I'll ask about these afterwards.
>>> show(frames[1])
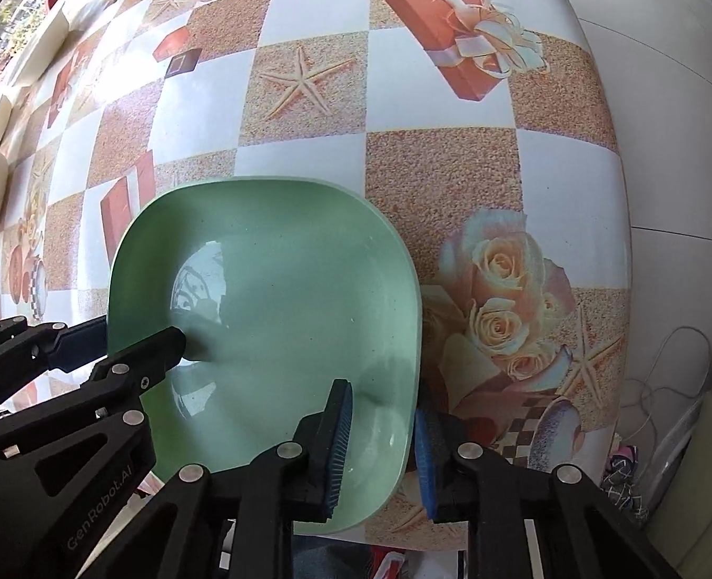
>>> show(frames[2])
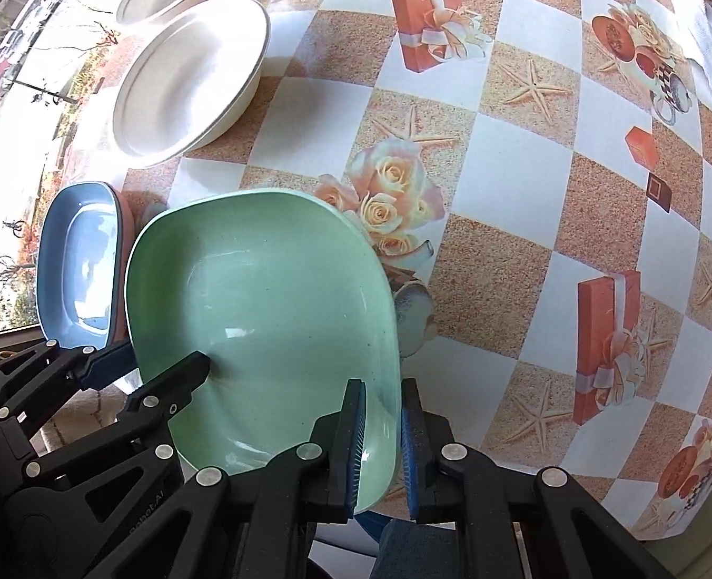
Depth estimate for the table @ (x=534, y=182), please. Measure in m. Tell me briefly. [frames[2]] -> I'd estimate 0.157 m.
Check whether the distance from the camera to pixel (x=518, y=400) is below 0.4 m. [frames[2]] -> Yes.
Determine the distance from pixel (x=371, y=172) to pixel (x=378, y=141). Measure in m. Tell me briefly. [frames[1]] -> About 0.012 m.
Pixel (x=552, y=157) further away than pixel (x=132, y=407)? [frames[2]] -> Yes.
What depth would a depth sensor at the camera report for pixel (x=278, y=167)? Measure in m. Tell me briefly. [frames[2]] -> Close to 0.182 m.
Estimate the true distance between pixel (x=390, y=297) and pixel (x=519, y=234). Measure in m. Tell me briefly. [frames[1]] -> My estimate is 0.051 m.
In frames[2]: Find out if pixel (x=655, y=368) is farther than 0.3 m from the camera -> No.
